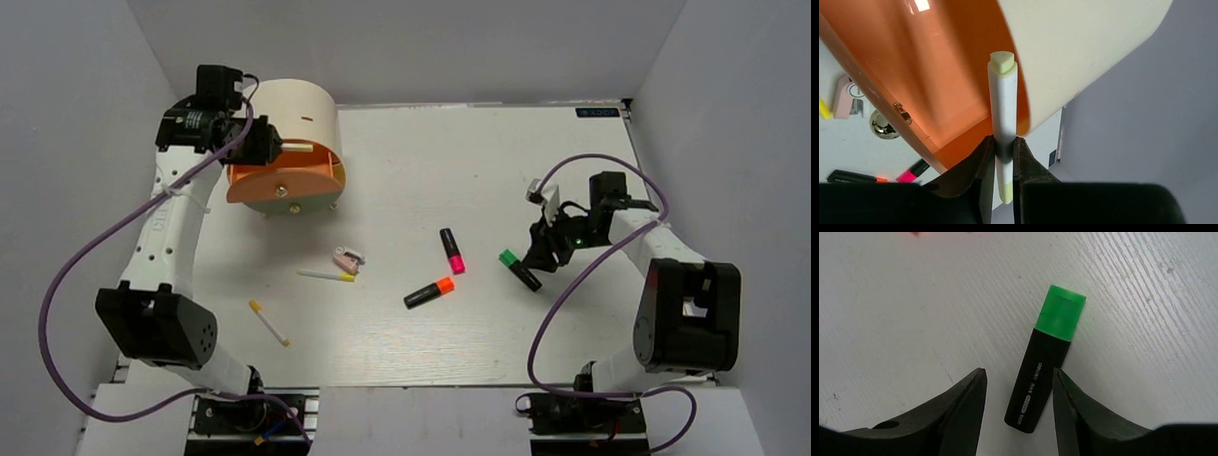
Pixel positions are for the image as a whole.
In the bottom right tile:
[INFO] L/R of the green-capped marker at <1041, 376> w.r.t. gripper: right
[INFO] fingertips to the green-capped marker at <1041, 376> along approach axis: 0.024 m
